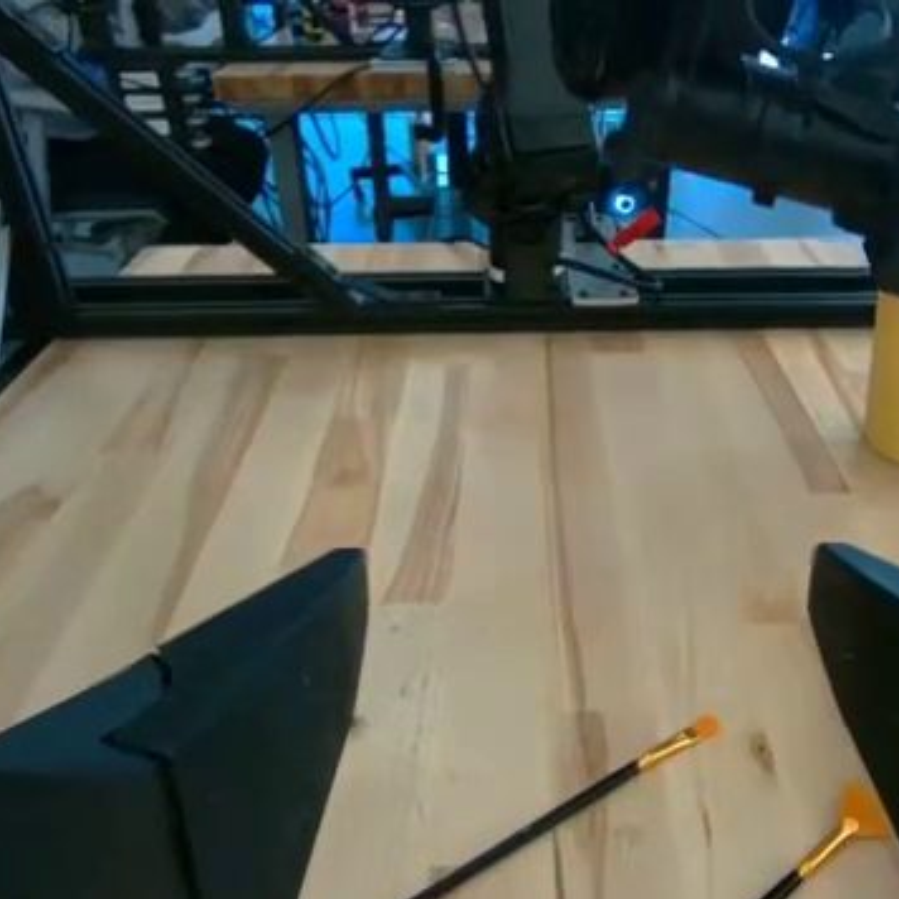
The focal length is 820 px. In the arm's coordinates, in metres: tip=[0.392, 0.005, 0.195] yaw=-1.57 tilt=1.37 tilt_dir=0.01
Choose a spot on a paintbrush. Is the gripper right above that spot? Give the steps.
Paintbrush: pixel (864, 821)
Where the gripper would land: below the picture
Offset right in the picture ≈ 0.102 m
Offset up in the picture ≈ 0.098 m
Picture right, in the arm's axes = (cos(yaw), sin(yaw)) = (cos(-1.57), sin(-1.57)) = (0.001, -1.000)
Picture up, in the arm's axes = (-sin(yaw), cos(yaw)) = (1.000, 0.001)
Move = offset right * picture right + offset up * picture up = 0.102 * (0.001, -1.000) + 0.098 * (1.000, 0.001) = (0.098, -0.102) m
Goal = tip + move = (0.392, 0.005) + (0.098, -0.102) = (0.490, -0.097) m
Distance to move = sqrt(0.098^2 + (-0.102)^2) = 0.141 m
Lined up (within 0.02 m)? 0.141 >= 0.02, so no
